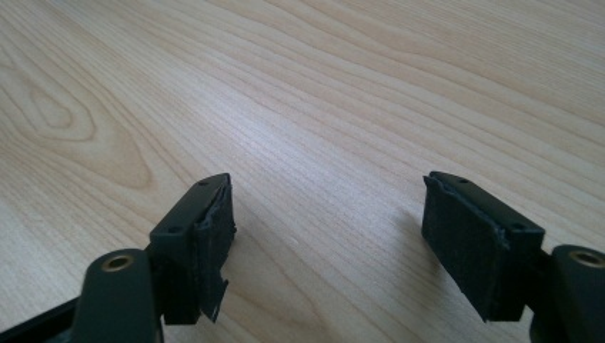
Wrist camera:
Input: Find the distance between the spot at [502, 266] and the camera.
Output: 6.3 cm
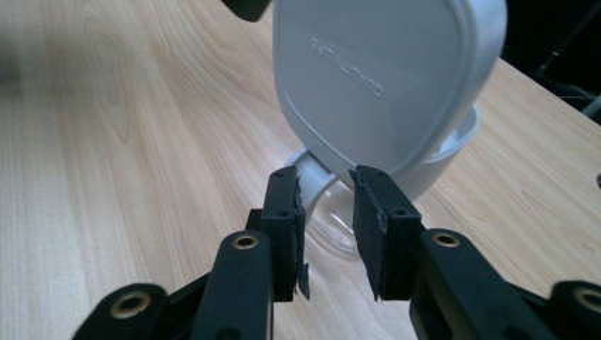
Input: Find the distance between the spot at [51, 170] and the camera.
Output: 22.2 cm
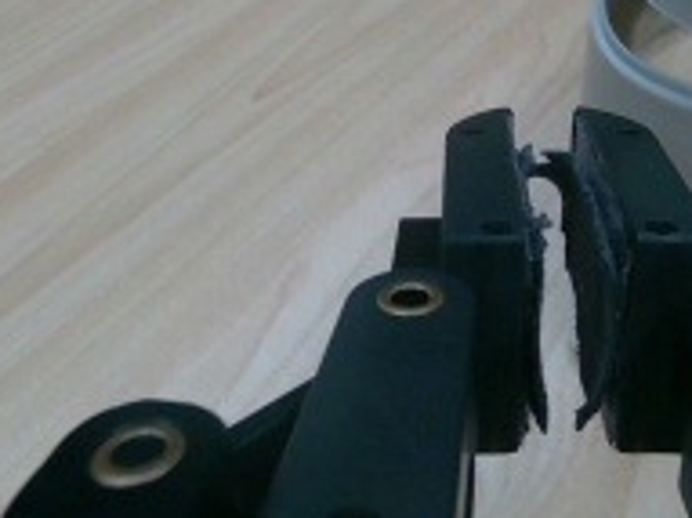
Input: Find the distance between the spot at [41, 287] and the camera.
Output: 24.1 cm
